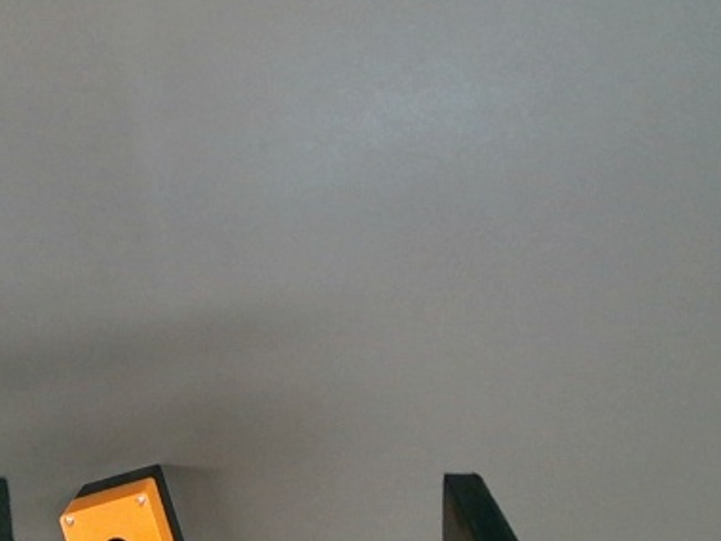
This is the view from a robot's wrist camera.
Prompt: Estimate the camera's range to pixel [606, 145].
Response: 62.7 centimeters

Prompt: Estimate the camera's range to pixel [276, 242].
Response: 61.0 centimeters

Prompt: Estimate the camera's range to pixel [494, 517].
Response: 13.4 centimeters

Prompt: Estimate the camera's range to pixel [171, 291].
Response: 60.7 centimeters

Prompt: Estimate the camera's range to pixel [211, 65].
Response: 58.8 centimeters

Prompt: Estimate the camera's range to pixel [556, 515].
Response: 65.9 centimeters

